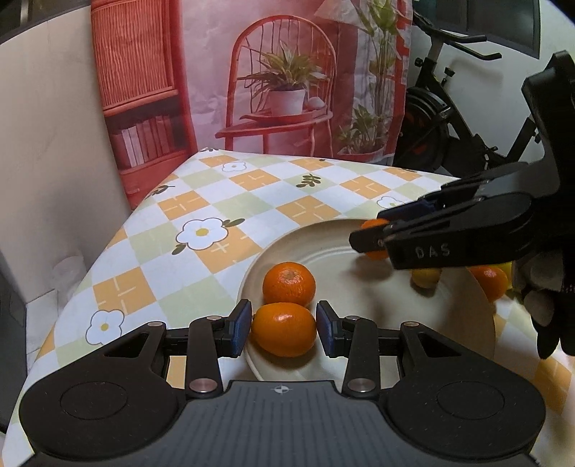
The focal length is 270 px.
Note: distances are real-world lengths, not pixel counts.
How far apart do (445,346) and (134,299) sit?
0.742 ft

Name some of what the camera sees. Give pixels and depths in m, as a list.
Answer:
- cream plate (464, 316): 0.176 m
- small yellowish fruit (426, 278): 0.198 m
- loose mandarin (289, 284): 0.177 m
- orange mandarin (284, 338): 0.142 m

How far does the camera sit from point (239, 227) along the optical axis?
0.283 m

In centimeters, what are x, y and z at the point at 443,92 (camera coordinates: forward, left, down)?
(97.4, -77.6, -72.2)

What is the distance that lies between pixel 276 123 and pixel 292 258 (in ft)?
2.185

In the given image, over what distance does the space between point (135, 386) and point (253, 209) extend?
269 millimetres

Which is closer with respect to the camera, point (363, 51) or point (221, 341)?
point (221, 341)

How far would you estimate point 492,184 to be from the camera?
0.429ft

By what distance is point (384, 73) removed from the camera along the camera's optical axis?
918 mm

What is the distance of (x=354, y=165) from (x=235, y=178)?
7.71 inches

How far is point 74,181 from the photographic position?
706mm

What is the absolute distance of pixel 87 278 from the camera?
221 mm

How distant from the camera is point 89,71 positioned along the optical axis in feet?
1.788

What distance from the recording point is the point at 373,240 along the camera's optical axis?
0.183 m

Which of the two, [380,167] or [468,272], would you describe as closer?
[468,272]

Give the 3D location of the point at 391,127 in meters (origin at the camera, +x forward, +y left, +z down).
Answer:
(1.124, -0.521, -0.549)

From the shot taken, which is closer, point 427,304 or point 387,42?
point 427,304

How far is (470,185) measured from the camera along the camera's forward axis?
6.24 inches
